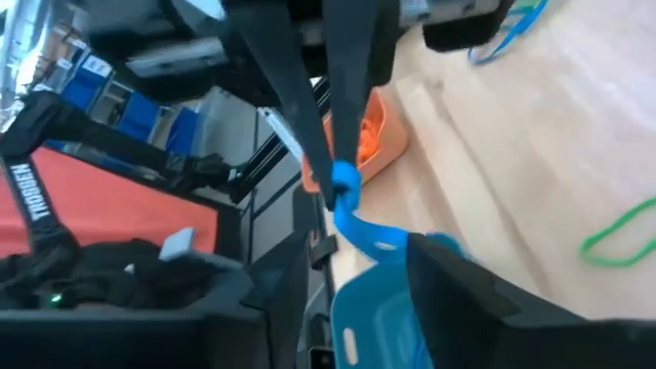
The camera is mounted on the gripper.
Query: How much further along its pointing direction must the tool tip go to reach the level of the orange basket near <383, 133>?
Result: 11.4 in or so.
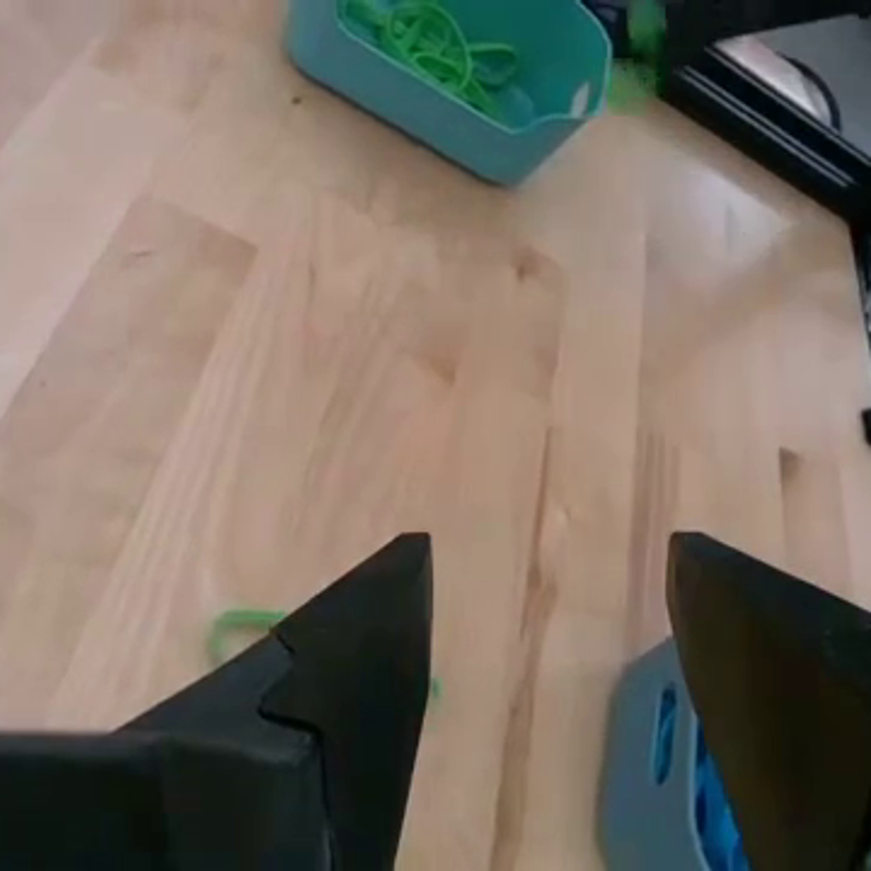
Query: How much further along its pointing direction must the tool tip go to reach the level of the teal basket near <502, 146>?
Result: 11.8 in or so.
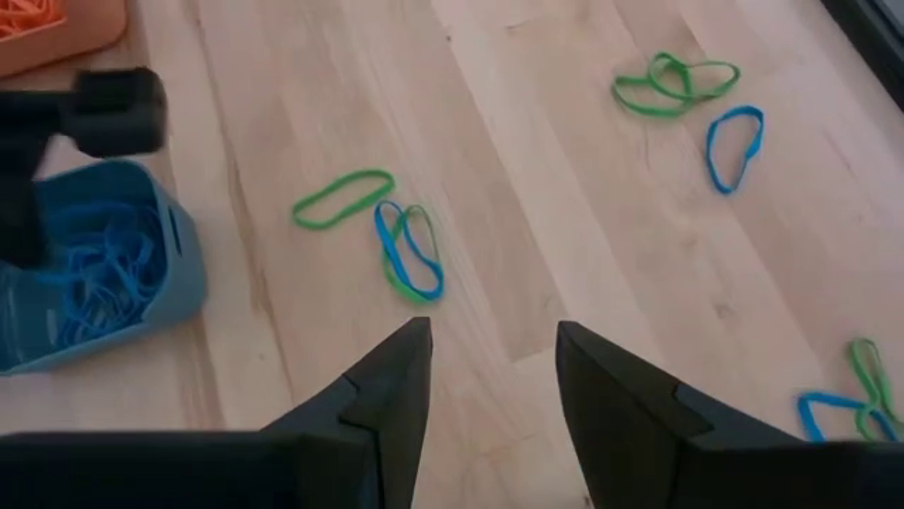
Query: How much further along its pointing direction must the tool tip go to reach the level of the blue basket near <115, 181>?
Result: 7.6 in or so.
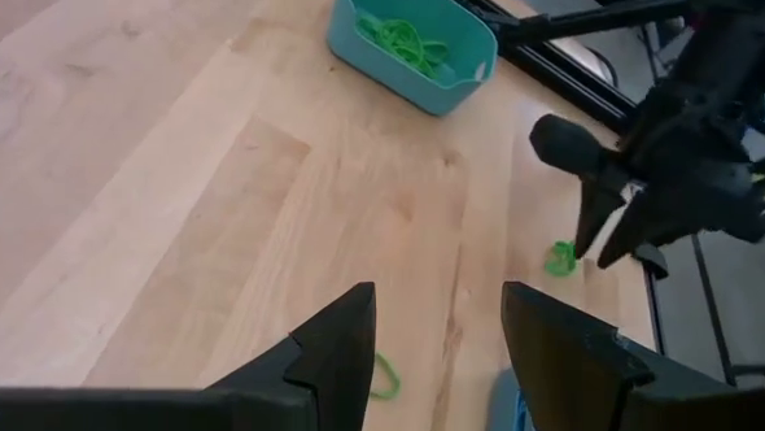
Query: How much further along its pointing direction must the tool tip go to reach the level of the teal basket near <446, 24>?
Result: 14.6 in or so.
